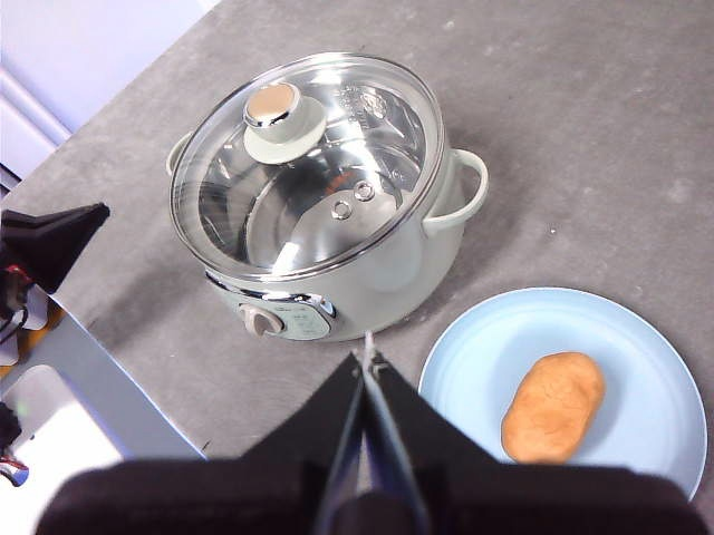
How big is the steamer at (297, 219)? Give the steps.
Physical size ≈ 22.6 cm
Edges: (212, 282), (441, 115)
Size in the image = √((441 − 212)² + (282 − 115)²) = 283 px
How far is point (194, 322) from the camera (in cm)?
53.5
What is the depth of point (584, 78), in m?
0.555
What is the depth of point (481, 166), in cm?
38.2
